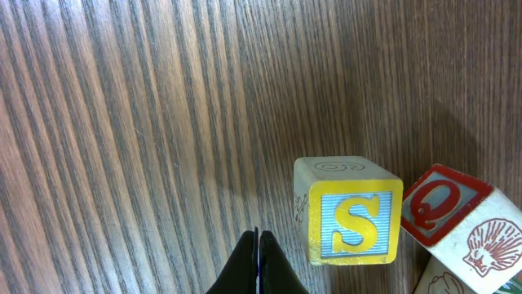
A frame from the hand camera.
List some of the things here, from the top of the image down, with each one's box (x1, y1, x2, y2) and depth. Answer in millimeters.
yellow letter block: [294, 156, 403, 265]; 82 mm
red letter block: [401, 165, 522, 293]; 85 mm

